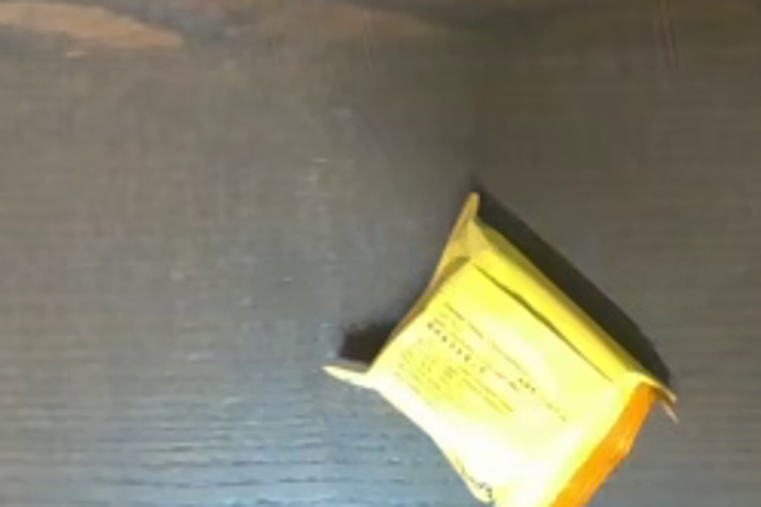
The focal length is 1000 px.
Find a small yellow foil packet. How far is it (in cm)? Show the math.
Location: (502, 371)
Endpoints: (417, 306), (597, 489)
Size in the image = √((597 - 417)² + (489 - 306)²) = 257 px
Real size ≈ 6.3 cm
Distance from the camera = focal length × real size / size in the image = 1000 × 6.3 / 257 = 24.5 cm
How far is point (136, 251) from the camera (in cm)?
27.3
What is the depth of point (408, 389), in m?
0.240
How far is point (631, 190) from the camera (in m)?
0.272
